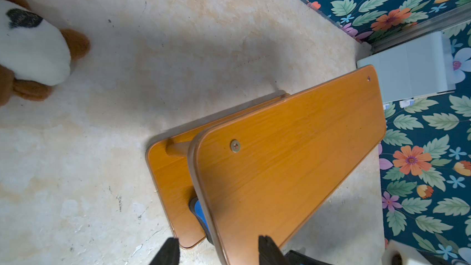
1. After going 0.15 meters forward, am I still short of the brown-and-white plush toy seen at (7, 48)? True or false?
false
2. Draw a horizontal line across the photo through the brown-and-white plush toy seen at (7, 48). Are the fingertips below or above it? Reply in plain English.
In the photo, the fingertips are below the brown-and-white plush toy seen at (7, 48).
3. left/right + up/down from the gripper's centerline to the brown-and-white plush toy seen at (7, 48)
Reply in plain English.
The lateral and vertical move bringing the gripper in line with the brown-and-white plush toy seen at (7, 48) is 0.169 meters left and 0.084 meters up.
